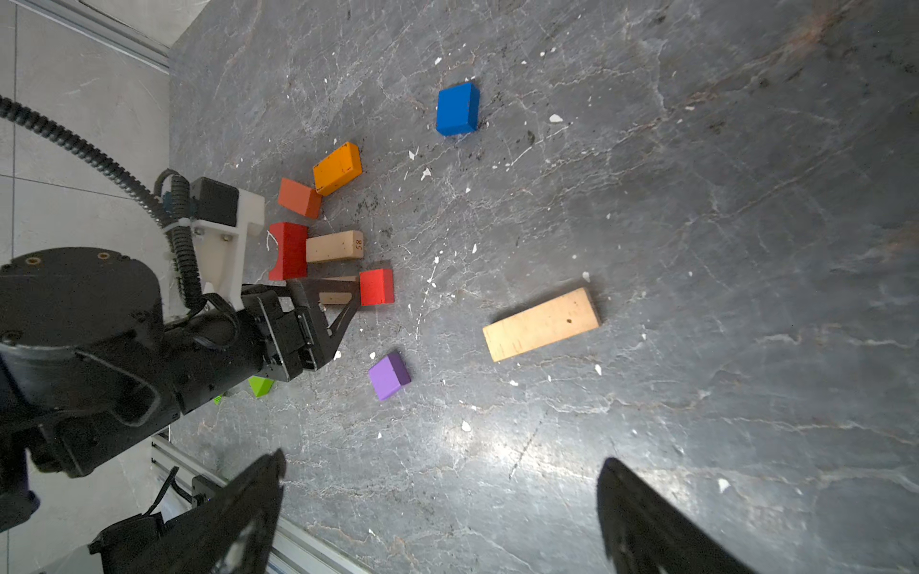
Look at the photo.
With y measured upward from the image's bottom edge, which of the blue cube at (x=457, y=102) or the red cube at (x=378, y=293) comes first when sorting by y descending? The blue cube.
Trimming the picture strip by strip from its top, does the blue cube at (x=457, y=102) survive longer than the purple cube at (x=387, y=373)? No.
